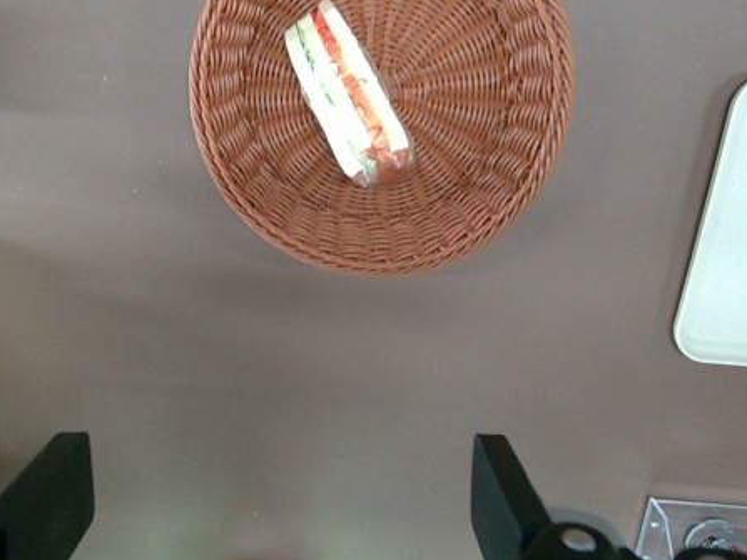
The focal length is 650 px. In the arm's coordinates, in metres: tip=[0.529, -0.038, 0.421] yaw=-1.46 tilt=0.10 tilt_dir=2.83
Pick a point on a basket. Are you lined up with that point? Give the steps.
Basket: pixel (452, 5)
Going straight down, the gripper lands at: (336, 177)
Error right in the image: about 0.094 m
Error up in the image: about 0.138 m
Image right, in the arm's axes = (cos(yaw), sin(yaw)) = (cos(-1.46), sin(-1.46)) = (0.111, -0.994)
Image up, in the arm's axes = (-sin(yaw), cos(yaw)) = (0.994, 0.111)
Move = error right * image right + error up * image up = 0.094 * (0.111, -0.994) + 0.138 * (0.994, 0.111) = (0.148, -0.078) m
New position = tip + move = (0.529, -0.038) + (0.148, -0.078) = (0.677, -0.116) m
Length of the move = sqrt(0.148^2 + (-0.078)^2) = 0.167 m
Lined up (within 0.02 m)? 0.167 >= 0.02, so no
